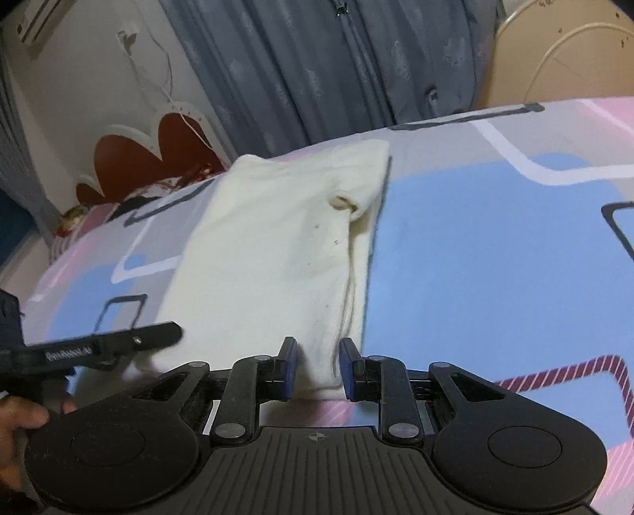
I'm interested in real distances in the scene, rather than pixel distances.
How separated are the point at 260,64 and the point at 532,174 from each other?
1164 mm

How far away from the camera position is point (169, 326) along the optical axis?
7.11 inches

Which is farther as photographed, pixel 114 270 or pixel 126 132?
pixel 126 132

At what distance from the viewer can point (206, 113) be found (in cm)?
122.2

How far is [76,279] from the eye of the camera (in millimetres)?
471

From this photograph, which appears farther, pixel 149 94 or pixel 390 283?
pixel 149 94

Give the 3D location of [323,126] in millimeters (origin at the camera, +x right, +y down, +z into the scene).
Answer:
(26, -641, 1168)

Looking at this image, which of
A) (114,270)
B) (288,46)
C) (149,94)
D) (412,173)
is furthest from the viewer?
(149,94)

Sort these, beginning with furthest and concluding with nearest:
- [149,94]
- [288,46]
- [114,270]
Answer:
[149,94] → [288,46] → [114,270]

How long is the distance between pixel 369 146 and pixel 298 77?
100.2cm

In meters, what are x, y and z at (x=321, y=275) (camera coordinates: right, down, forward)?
(0.002, 0.001, 0.169)

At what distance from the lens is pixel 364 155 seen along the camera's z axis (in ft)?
0.918

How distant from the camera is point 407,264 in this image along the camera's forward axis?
0.201 meters

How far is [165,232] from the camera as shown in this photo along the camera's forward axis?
41.6cm

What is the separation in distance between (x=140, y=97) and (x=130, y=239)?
4.210 feet

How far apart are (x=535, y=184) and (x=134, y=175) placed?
188.4cm

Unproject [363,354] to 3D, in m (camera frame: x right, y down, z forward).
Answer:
(0.026, 0.045, 0.158)

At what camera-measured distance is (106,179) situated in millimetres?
1493

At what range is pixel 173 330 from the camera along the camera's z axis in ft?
0.592

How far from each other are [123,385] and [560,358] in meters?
0.334

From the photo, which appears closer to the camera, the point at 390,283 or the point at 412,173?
the point at 390,283

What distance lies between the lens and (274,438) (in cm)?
5.6

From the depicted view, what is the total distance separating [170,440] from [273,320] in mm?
118
